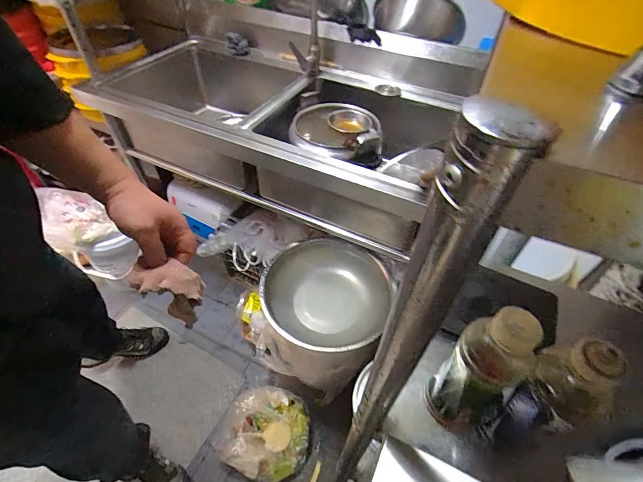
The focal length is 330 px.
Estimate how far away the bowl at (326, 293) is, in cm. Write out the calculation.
Edges: (259, 293), (392, 293)
Physical size ≈ 39.4 cm
Apparent size = 392 − 259 = 133 px
Depth = focal length × physical size / apparent size = 330 × 39.4 / 133 = 97.8 cm
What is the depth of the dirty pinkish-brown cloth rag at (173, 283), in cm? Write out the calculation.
Edges: (130, 271), (197, 319)
Physical size ≈ 11.3 cm
Apparent size = √((197 − 130)² + (319 − 271)²) = 82 px
Depth = focal length × physical size / apparent size = 330 × 11.3 / 82 = 45.5 cm
